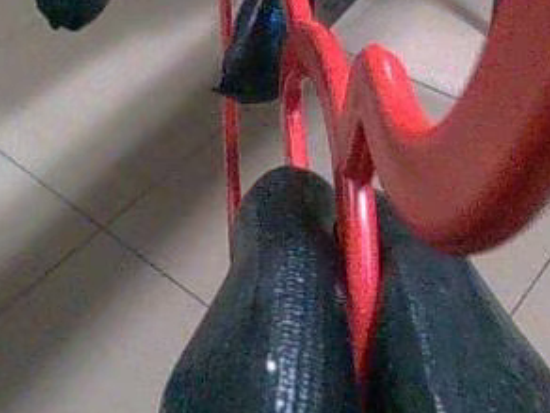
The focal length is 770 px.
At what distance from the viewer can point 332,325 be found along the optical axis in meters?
0.07

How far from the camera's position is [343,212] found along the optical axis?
75 millimetres

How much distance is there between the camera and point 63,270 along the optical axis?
1067mm

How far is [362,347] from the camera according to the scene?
6.9cm

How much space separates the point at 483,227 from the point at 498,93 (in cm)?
1.1

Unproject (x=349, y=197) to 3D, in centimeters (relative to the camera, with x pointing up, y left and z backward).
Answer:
(0.1, -0.7, -7.4)

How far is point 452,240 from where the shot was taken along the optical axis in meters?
0.06

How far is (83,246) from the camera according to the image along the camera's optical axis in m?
1.09

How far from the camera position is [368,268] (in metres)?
0.07

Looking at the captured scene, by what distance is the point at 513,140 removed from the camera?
2.29 inches

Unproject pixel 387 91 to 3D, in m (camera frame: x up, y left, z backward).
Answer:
(0.010, -0.010, -0.065)

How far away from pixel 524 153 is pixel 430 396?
0.02m

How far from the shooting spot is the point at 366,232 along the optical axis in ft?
0.24

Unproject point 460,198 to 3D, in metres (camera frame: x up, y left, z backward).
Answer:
(0.001, -0.015, -0.060)
